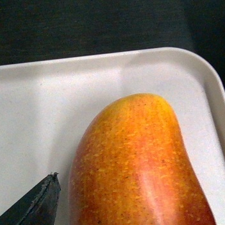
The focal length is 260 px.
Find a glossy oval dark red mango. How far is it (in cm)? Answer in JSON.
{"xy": [142, 196], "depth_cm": 9.9}
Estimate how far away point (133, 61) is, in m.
0.18
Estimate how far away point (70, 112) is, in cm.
17.4
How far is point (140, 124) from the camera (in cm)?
11.7
